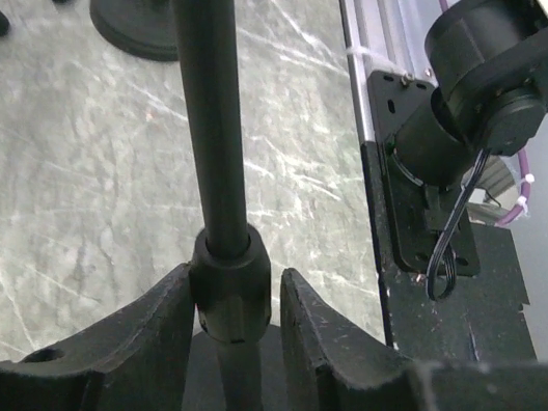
Next: pixel (55, 181) or pixel (542, 274), which is closer to the camera? Of pixel (55, 181) and pixel (542, 274), the camera is closer to pixel (55, 181).
Range to pixel (53, 278) in cm? Pixel (53, 278) appears at a camera distance of 25.7 centimetres.
Is pixel (82, 231) more remote from the camera than pixel (461, 163)? No.
Determine whether pixel (34, 109) is positioned at a distance of less than 40 centimetres from the camera. Yes.
I'd like the distance from the camera to pixel (311, 253). (Unit: cm) The camera depth at pixel (311, 253) is 31.8 centimetres.
Taking depth into account, what's the distance between pixel (55, 181) and pixel (82, 231) in cm? Pixel (55, 181) and pixel (82, 231) sit about 4.1 centimetres from each other.
